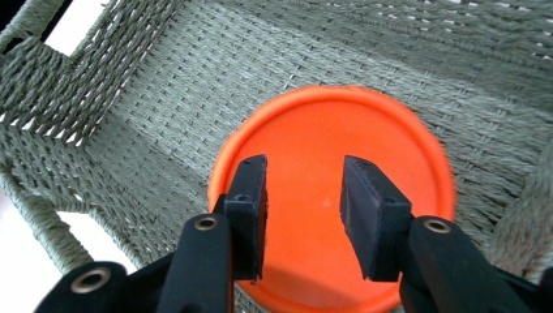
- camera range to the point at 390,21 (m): 0.232
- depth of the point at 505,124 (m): 0.189
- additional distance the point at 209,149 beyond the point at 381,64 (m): 0.040
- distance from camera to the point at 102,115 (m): 0.330
